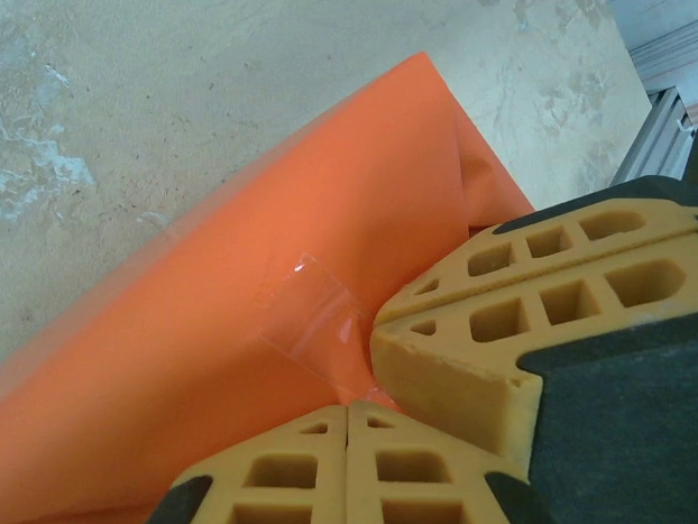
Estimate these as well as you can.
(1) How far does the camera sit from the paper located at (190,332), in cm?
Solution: 7.8 centimetres
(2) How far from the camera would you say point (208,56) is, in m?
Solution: 0.241 metres
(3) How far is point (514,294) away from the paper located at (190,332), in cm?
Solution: 6.0 centimetres
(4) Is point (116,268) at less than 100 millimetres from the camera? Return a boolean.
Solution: false
